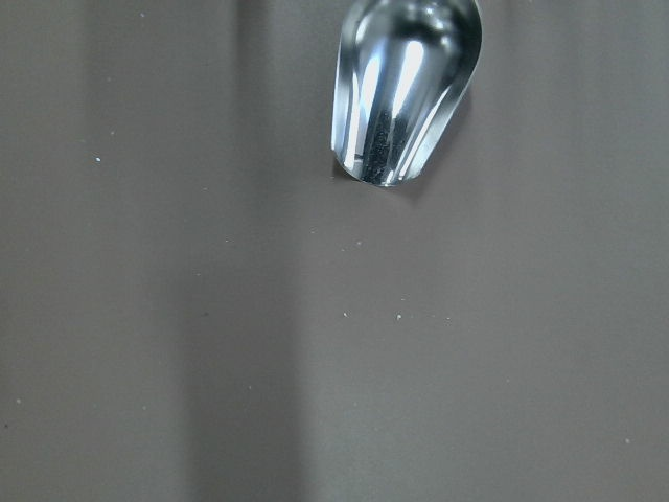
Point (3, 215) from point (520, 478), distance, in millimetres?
Roughly 442 millimetres.
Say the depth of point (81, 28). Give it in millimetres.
Its depth is about 379 millimetres.
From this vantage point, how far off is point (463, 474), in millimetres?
Estimated at 358 millimetres.
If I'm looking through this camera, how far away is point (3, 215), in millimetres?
378 millimetres, roughly.
